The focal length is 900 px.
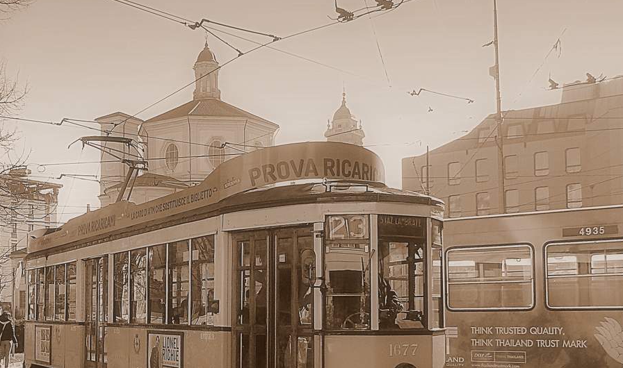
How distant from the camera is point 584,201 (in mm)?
53492

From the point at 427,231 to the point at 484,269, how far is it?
16.9 ft

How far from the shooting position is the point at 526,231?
47.6 feet

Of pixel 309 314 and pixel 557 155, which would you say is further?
pixel 557 155

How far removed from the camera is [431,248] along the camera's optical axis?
10066mm

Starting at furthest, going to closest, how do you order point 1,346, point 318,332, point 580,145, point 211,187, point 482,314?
point 580,145 > point 1,346 > point 482,314 > point 211,187 > point 318,332

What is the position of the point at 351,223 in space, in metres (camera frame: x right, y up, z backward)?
(0.41, -0.41, -9.55)

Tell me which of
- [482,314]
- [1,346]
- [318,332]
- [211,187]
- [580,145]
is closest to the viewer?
[318,332]

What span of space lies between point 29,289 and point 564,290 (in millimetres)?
12016

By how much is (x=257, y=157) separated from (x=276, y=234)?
5.13 ft

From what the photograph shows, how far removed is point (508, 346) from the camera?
47.1 feet

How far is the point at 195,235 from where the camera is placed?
11178 millimetres

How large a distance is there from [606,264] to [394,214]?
5.34m

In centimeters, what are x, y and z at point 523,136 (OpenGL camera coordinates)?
(1272, 288, -5558)

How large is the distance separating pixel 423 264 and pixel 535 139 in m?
47.4

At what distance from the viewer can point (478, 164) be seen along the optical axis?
5806 centimetres

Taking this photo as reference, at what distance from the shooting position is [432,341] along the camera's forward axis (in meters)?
9.79

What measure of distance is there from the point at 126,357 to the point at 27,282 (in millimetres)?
8200

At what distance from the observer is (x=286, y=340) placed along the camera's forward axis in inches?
381

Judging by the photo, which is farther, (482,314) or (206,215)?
(482,314)

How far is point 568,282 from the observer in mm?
14015

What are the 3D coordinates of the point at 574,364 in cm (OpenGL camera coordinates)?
(389, -268, -1376)

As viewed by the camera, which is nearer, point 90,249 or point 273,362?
point 273,362
